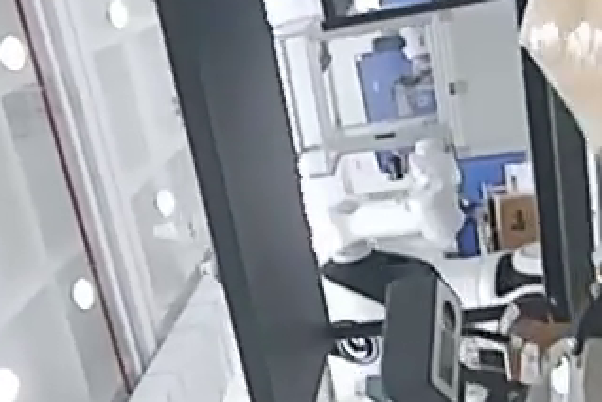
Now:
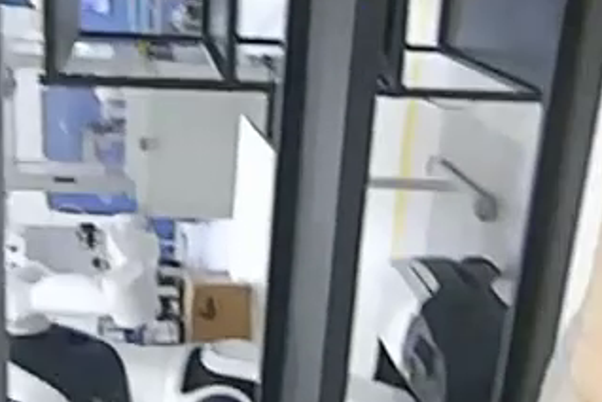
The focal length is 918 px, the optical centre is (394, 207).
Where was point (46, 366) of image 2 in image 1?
[375, 278]
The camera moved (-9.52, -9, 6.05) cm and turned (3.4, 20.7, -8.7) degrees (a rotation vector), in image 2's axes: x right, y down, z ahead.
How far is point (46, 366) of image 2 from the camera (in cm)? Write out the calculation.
Same point in image 1: (375, 278)
Lens distortion: small
With the camera's turn undone = (375, 278) rotated by (-3.4, -20.7, 8.7) degrees = (9, 311)
Shift in y = 311 - 366 = -55 px
Pixels from centre = 311 - 207 = 104 px
Depth = (focal length * move down - pixels from centre * move ahead) / shift = (918 * (-9) - 104 * 6.05) / (-55) = (-8262 - 629.2) / (-55) = -8891.2 / (-55) = 161.7 cm
